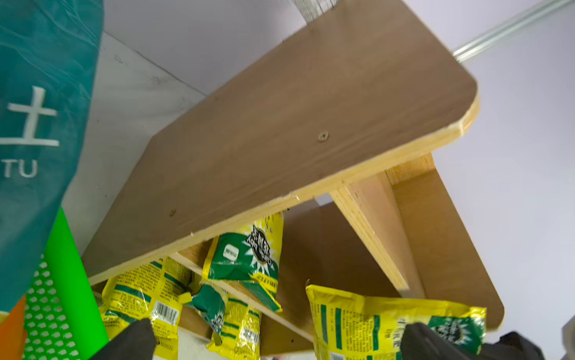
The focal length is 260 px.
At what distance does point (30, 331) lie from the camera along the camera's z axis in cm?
21.3

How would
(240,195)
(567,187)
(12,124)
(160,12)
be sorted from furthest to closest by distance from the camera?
(567,187) > (160,12) > (240,195) > (12,124)

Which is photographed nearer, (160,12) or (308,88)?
(308,88)

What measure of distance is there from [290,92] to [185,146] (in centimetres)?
16.4

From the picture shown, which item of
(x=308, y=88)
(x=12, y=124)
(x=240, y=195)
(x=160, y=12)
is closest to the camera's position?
(x=12, y=124)

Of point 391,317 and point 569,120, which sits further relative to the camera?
point 569,120

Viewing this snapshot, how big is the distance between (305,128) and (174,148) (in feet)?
0.75

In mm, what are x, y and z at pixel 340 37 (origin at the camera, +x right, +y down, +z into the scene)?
(50, -129, 257)

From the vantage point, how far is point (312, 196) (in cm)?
16.4

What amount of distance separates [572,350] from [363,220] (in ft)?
0.65

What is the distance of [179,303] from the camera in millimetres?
345

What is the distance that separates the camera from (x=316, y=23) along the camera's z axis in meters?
0.32

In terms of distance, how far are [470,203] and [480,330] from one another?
52.3cm

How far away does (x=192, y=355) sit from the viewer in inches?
14.83

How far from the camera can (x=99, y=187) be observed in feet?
1.17

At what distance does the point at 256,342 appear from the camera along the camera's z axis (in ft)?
1.41

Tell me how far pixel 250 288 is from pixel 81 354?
152 millimetres

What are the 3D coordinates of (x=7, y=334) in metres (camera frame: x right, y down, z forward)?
(-0.178, 0.092, 0.160)

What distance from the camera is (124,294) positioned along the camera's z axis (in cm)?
28.9

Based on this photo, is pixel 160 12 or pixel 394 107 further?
pixel 160 12

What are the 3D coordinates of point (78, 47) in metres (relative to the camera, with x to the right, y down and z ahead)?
(-0.125, -0.074, 0.154)

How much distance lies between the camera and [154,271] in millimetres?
328

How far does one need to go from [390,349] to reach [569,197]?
2.064 ft
